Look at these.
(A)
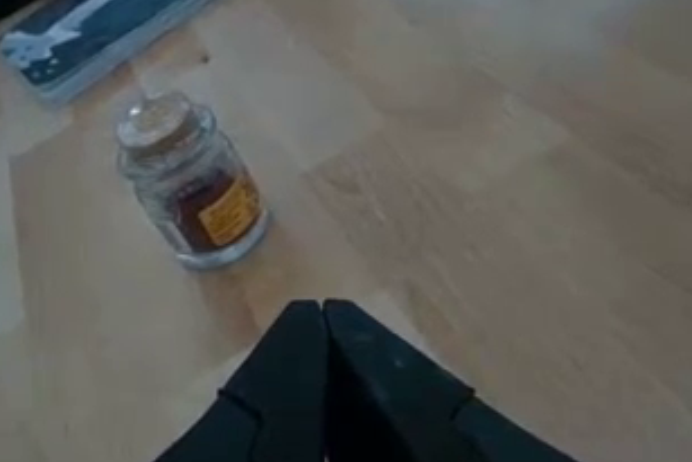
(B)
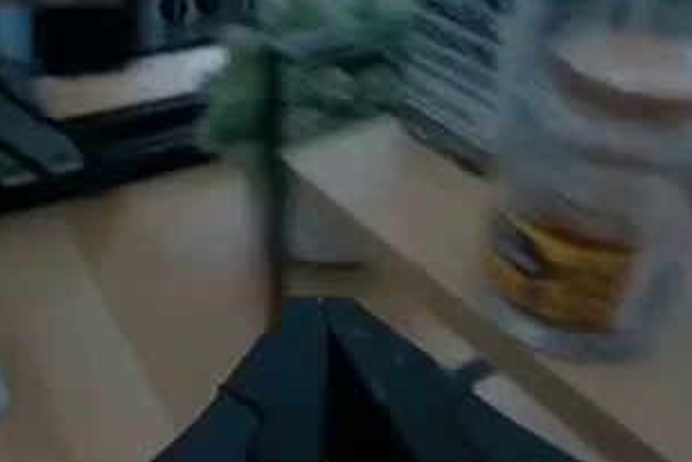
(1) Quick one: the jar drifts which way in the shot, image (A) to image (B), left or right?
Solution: right
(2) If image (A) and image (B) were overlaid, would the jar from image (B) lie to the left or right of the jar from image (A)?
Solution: right
